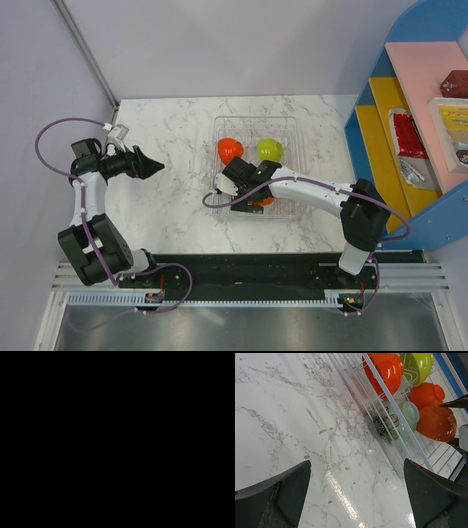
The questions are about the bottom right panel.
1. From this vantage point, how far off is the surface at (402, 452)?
42.4 cm.
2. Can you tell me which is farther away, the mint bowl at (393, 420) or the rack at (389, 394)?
The mint bowl.
